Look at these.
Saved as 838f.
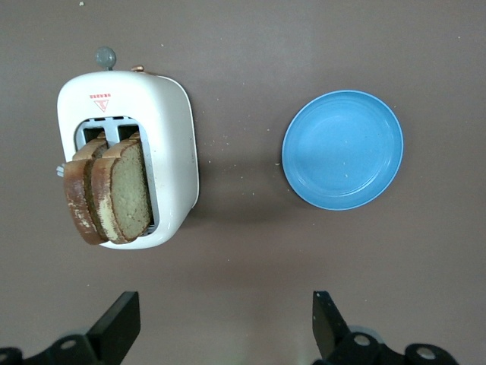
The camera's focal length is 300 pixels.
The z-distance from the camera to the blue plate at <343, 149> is 19.6 inches.
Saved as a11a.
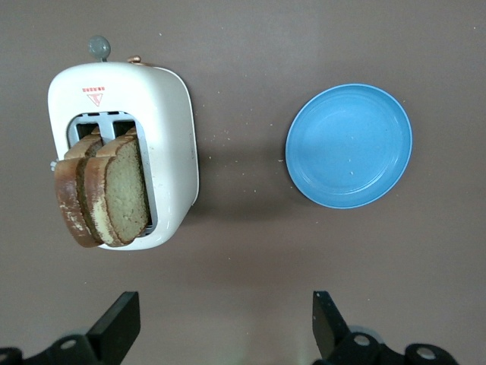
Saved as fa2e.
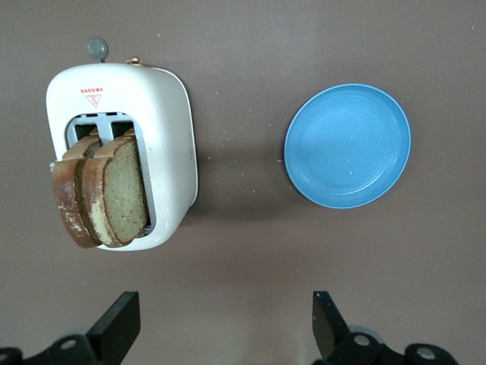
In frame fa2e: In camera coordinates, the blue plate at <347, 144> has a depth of 18.8 inches.
